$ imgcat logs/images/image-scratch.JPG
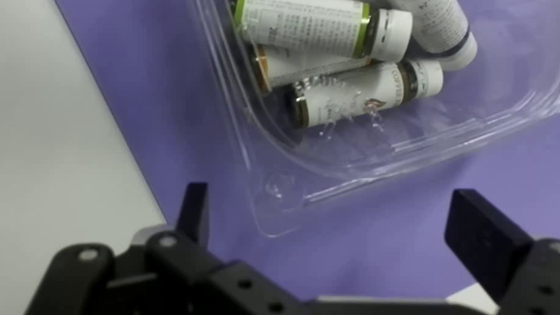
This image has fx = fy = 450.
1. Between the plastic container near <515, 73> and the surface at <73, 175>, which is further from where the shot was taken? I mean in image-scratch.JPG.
The farther one is the plastic container near <515, 73>.
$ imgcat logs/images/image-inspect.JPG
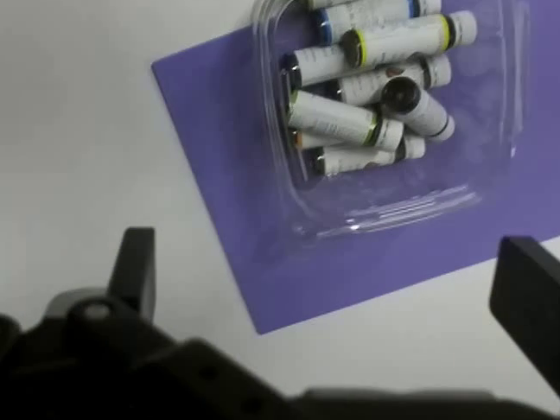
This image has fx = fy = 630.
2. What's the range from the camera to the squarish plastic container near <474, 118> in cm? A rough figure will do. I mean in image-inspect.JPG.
48 cm from the camera.
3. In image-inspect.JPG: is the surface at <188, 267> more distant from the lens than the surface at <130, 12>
yep
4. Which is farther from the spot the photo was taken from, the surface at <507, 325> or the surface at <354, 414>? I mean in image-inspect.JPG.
I think the surface at <507, 325>.
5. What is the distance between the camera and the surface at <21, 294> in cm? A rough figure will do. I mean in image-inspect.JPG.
It's roughly 48 cm from the lens.
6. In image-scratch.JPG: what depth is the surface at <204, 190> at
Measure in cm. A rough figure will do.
15 cm, roughly.
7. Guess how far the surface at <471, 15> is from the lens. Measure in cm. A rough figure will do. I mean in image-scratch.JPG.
It's 25 cm away.
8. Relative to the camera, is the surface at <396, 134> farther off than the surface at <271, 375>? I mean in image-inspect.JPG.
nope
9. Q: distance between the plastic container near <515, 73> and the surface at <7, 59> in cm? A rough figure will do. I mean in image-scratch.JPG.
27 cm
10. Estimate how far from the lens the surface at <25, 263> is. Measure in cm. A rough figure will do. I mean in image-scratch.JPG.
I'd estimate 23 cm.
